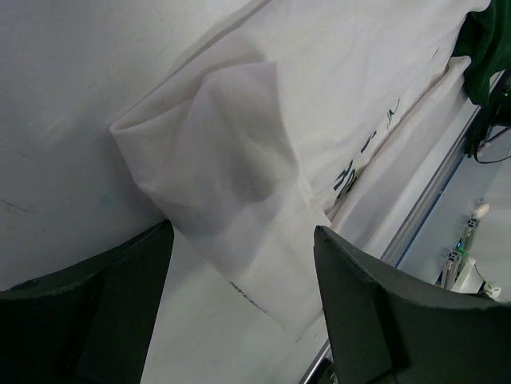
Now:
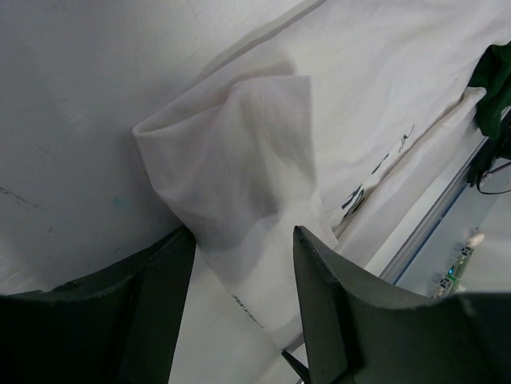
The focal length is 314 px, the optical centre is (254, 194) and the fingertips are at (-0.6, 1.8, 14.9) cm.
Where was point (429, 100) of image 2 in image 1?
[411, 73]
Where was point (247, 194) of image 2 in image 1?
[229, 181]
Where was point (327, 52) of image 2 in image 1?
[297, 35]
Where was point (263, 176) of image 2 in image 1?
[243, 163]
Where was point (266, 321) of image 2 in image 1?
[268, 306]
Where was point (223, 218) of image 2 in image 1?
[206, 206]
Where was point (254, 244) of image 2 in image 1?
[244, 229]
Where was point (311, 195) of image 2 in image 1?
[297, 178]
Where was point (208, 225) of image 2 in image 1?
[192, 214]
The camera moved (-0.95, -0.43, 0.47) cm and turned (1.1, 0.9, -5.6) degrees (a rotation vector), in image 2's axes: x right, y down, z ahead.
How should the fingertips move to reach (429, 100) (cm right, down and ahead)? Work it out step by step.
Match in image 1: (411, 73)
Lens distortion: small
With the camera's turn undone = (411, 73) rotated by (-1.1, -0.9, 5.6) degrees = (414, 96)
Shift in x = 414 - 429 = -15 px
Pixels from centre = 414 - 254 = 160 px
Depth = (focal length · move right - pixels from centre · move ahead) / shift = (314 · (-0.95) - 160 · 0.47) / (-15) = (-298.3 - 75.2) / (-15) = -373.5 / (-15) = 24.9 cm
Right of the camera ≈ 14.1 cm
Down from the camera ≈ -7.5 cm
Offset = (right, down, depth) - fingertips = (14.1, -7.5, 24.9) - (-0.6, 1.8, 14.9) = (14.7, -9.3, 10.0) cm
Between the fingers? no
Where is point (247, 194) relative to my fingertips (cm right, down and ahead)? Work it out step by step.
Match in image 1: (229, 181)
Lens distortion: small
With the camera's turn undone = (229, 181) rotated by (-1.1, -0.9, 5.6) degrees = (225, 184)
Shift in x = 225 - 247 = -22 px
Pixels from centre = 225 - 254 = -29 px
Depth = (focal length · move right - pixels from centre · move ahead) / shift = (314 · (-0.95) - (-29) · 0.47) / (-22) = (-298.3 - (-13.63)) / (-22) = -284.67 / (-22) = 12.9 cm
Right of the camera = (x - centre x) · depth / focal length = (247 - 254) · 12.9 / 314 = -0.3 cm
Down from the camera = (y - centre y) · depth / focal length = (194 - 194) · 12.9 / 314 = 0.0 cm
Offset = (right, down, depth) - fingertips = (-0.3, 0.0, 12.9) - (-0.6, 1.8, 14.9) = (0.3, -1.8, -2.0) cm
Between the fingers? no
